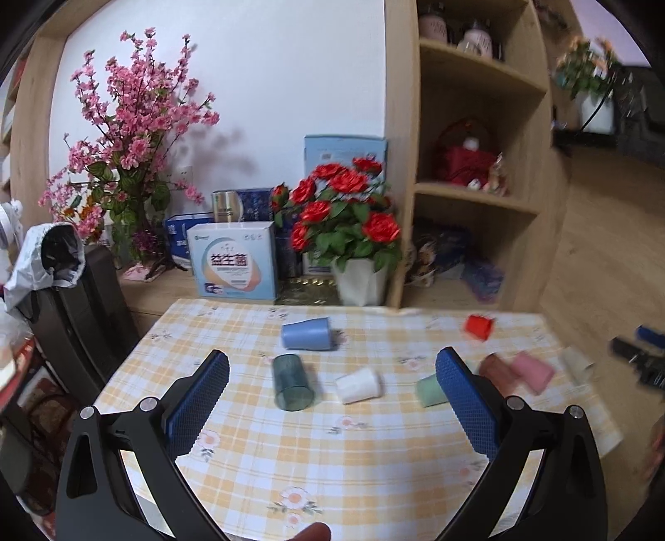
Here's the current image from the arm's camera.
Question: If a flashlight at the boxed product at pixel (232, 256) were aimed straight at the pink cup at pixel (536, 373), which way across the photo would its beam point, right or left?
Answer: right

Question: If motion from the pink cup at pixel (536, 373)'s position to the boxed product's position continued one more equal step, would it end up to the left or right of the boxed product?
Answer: left

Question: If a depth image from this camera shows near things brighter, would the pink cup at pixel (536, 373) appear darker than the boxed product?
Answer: no

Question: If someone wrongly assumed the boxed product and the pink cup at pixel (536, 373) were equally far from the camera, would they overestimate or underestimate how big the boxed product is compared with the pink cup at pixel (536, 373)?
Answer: underestimate

